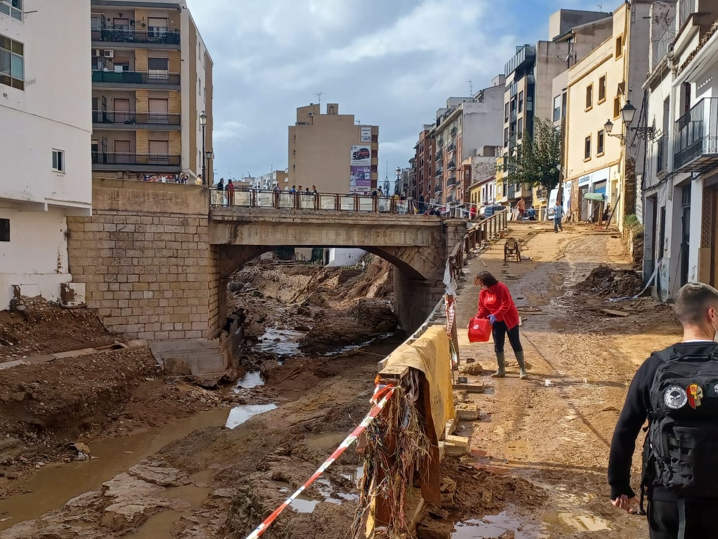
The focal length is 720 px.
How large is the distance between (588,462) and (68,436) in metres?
12.7

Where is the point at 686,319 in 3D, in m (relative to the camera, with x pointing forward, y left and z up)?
(3.20, -1.46, -0.23)

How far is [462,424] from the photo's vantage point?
8.30 meters

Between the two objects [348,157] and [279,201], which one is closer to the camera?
[279,201]

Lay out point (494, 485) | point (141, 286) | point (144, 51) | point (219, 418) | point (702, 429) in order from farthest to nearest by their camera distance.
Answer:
1. point (144, 51)
2. point (141, 286)
3. point (219, 418)
4. point (494, 485)
5. point (702, 429)

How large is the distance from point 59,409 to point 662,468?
15.4 m

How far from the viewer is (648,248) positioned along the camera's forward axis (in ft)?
69.5

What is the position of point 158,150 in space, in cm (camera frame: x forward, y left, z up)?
(4105, 1138, 669)

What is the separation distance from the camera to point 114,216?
22508 millimetres

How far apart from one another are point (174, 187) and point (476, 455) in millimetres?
18077

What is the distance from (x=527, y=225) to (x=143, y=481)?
22.9m

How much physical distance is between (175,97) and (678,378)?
4110 cm

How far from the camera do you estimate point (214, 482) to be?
479 inches

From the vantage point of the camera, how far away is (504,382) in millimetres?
10422

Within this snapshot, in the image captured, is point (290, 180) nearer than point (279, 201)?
No

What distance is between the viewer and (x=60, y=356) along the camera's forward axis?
17.9m

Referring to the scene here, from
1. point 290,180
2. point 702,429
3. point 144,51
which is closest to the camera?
point 702,429

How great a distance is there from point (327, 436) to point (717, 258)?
9659 mm

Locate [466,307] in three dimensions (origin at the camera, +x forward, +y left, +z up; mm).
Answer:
(16044, -2398, -859)

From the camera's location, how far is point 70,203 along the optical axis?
21170 mm

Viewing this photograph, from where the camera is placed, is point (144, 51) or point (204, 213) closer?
point (204, 213)

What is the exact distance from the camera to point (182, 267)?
22987 millimetres

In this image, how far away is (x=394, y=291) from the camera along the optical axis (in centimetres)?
3879
